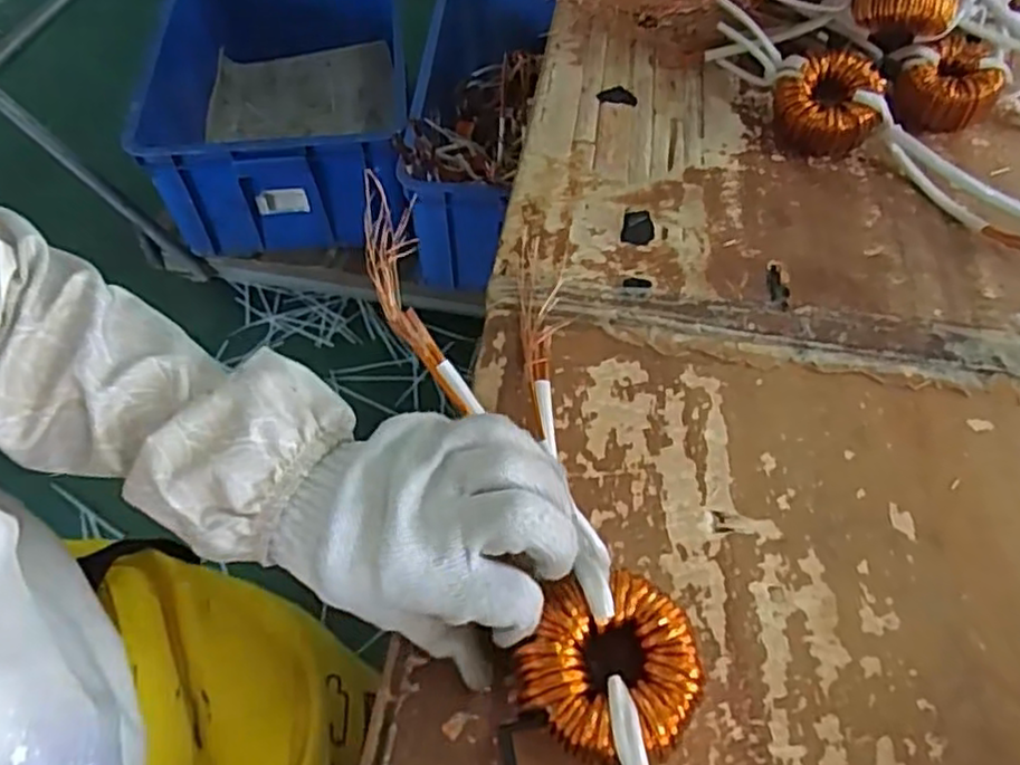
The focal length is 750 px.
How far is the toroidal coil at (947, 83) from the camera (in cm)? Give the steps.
Endpoints: (888, 78), (1007, 79)
Actual size ~ 9.9 cm
Size in pixels = sqrt((1007 - 888)**2 + (79 - 78)**2) = 119 px
Distance from the camera = focal length * actual size / size in pixels = 750 * 9.9 / 119 = 62.4 cm
